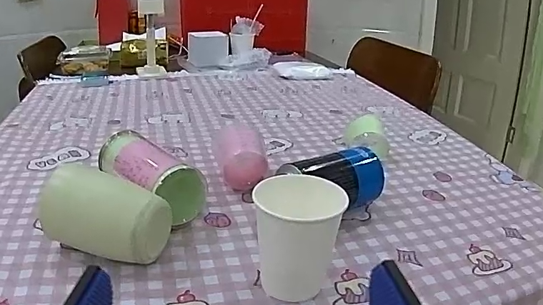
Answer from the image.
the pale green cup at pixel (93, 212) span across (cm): 7
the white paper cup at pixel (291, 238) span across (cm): 6
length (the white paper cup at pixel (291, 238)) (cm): 10
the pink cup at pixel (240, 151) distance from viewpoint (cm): 51
